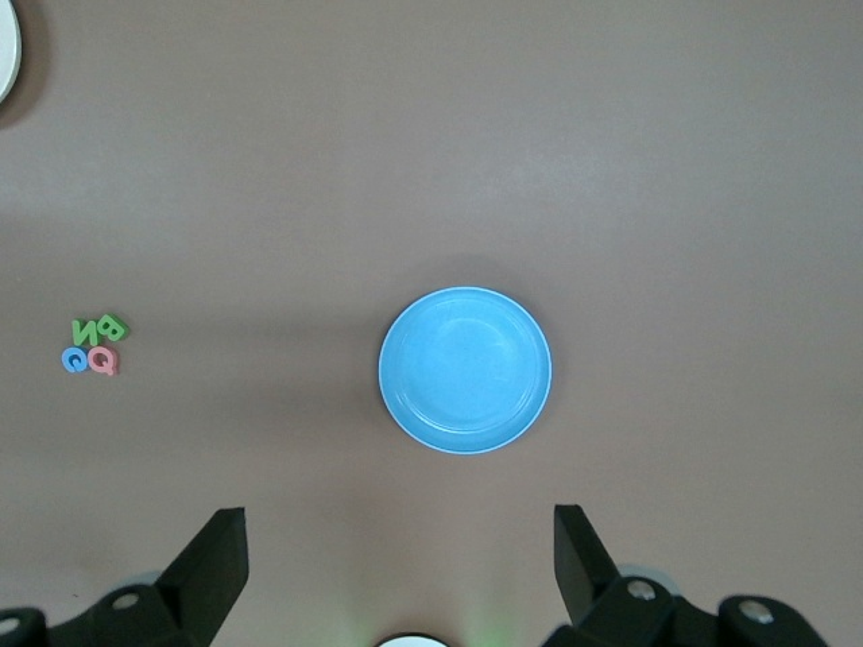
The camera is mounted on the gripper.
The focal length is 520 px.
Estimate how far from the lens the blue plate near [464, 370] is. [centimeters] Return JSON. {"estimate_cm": 62}
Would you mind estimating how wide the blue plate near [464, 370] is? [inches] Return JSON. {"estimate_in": 8}
